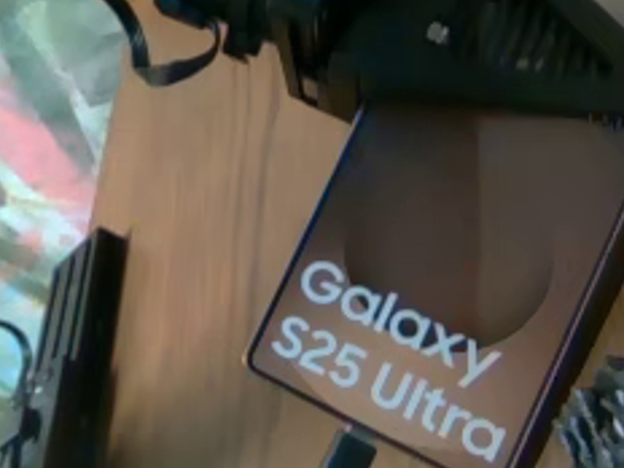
Work out how far the point at (523,305) is from the camera's viewpoint. Use a full sentence.
Answer: In camera coordinates, the point at (523,305) has a depth of 0.261 m.
distance camera the point at (246,420)
Use a full sentence.
Answer: The point at (246,420) appears at a camera distance of 0.373 m.
I need to know if the point at (367,342) is closer than 0.1 m to the camera. Reply YES or NO.
Answer: NO
What's the range from the camera to the point at (36,25)? Use a full sentence.
Answer: The distance from the camera to the point at (36,25) is 0.866 m.
If I drew a straight line from the point at (246,420) to the point at (36,25), how long would it be? Use a full sentence.
Answer: The point at (36,25) lies at a distance from the point at (246,420) of about 0.629 m.
Which would the camera see as farther away: the point at (9,439) or the point at (205,130)? Use a full sentence.
Answer: From the camera's viewpoint, the farther of the point at (9,439) and the point at (205,130) is the point at (205,130).
Where along the depth axis is the point at (375,30), counting from the camera? Use a full sentence.
Answer: In this image, the depth of the point at (375,30) is roughly 0.251 m.
From the point at (523,305), how far is the point at (205,130)? Use a full sentence.
Answer: A string stretched from the point at (523,305) to the point at (205,130) would measure 0.320 m.
